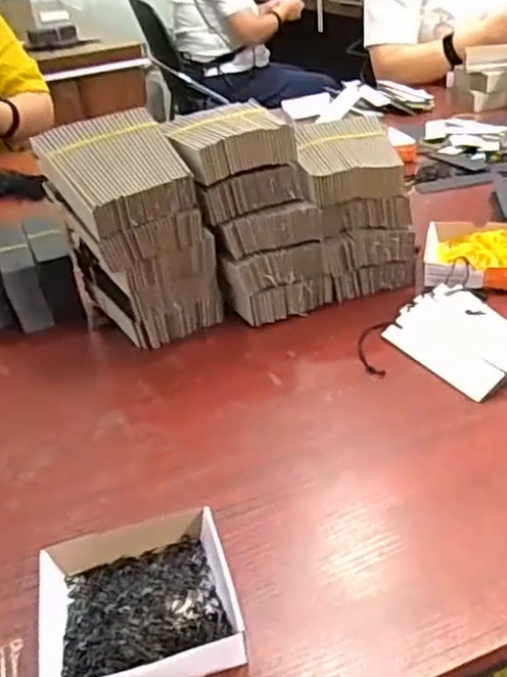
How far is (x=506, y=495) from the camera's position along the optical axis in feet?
1.444

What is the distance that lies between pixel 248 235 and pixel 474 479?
0.988 feet

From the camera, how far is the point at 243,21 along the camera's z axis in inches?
93.21

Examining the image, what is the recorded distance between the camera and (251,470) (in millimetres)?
486

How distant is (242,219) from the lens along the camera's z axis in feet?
2.042

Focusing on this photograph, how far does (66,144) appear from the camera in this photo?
0.611 meters

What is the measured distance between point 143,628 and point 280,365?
27.5 centimetres

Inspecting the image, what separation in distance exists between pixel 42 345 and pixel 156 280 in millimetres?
140

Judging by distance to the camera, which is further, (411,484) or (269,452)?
(269,452)

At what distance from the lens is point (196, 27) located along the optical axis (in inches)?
97.90

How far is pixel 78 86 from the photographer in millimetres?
1986

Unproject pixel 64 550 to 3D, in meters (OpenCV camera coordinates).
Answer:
(-0.115, 0.130, 0.416)

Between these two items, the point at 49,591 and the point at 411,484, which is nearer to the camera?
the point at 49,591

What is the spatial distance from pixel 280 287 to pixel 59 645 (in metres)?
0.387

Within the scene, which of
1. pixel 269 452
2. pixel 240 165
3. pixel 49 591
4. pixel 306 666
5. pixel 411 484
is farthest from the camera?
pixel 240 165

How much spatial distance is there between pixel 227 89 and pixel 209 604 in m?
2.396

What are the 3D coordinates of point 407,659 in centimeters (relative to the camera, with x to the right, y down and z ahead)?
(8.2, 17.2, 35.1)

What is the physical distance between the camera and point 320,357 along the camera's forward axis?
0.609m

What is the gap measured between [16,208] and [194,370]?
0.646 meters

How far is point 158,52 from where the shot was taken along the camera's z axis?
272.1 centimetres

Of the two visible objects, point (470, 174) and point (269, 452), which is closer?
point (269, 452)

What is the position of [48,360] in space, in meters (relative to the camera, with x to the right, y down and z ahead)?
(-0.193, 0.021, 0.647)

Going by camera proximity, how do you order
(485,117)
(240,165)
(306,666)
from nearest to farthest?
(306,666)
(240,165)
(485,117)
